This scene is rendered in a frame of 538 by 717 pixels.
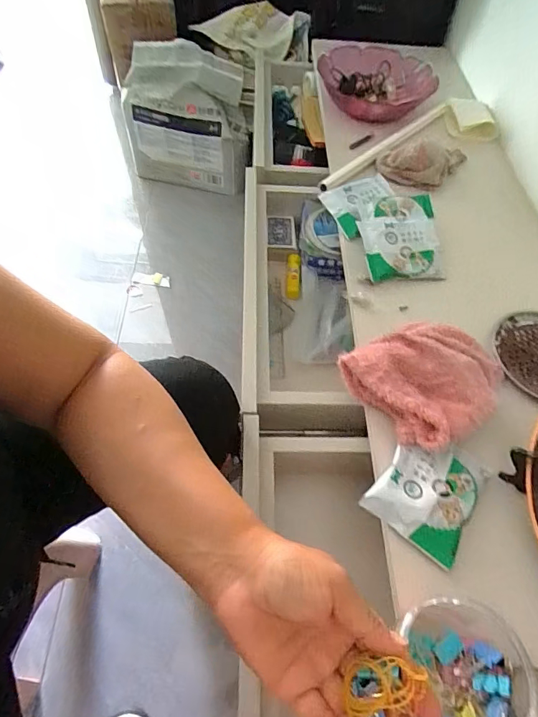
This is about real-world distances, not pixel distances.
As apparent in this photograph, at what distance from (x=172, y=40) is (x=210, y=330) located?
85.4cm

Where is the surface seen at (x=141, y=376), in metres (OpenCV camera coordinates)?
(-0.104, 0.015, 0.337)

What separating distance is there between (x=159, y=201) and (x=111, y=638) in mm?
1200

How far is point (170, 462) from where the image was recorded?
11.53 inches

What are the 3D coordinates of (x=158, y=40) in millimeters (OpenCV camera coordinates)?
(-334, -962, 1253)

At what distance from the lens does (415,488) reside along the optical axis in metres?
0.417

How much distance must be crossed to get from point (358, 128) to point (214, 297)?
1.736ft

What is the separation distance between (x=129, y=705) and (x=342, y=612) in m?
0.625

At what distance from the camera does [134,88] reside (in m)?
1.302

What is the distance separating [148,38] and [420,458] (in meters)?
1.463

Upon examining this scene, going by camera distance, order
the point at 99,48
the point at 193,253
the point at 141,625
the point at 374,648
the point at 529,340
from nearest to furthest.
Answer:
the point at 374,648 < the point at 529,340 < the point at 141,625 < the point at 193,253 < the point at 99,48

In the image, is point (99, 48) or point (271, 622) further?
point (99, 48)

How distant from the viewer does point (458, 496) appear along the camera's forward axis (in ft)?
1.356

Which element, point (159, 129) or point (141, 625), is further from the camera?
point (159, 129)

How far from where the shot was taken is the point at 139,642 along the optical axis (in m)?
0.702

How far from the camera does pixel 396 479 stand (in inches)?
16.44

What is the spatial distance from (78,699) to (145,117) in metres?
1.391

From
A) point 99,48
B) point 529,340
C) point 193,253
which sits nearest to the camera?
point 529,340

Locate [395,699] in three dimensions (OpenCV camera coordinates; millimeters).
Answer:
(72, 194, 235)

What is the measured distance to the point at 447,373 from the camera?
45.8cm

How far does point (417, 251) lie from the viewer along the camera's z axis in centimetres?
60.7

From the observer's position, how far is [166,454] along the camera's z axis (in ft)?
0.968

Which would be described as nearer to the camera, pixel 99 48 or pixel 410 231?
pixel 410 231
